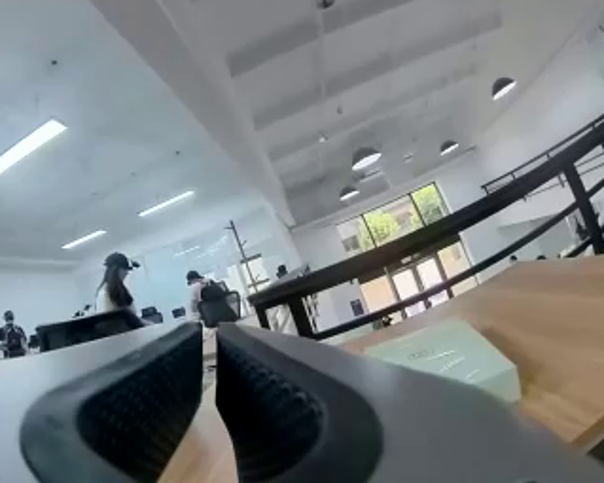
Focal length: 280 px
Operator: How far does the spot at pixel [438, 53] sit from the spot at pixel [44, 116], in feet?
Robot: 22.5 feet
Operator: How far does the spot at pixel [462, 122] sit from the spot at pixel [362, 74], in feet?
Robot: 15.5 feet
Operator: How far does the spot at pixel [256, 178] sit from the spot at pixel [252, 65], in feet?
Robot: 5.1 feet
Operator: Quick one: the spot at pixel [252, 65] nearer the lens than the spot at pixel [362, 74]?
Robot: yes
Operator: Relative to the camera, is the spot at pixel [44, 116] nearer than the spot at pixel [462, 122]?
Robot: yes
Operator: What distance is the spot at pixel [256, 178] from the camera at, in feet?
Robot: 12.0 feet
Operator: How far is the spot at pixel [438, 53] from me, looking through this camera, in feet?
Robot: 16.3 feet
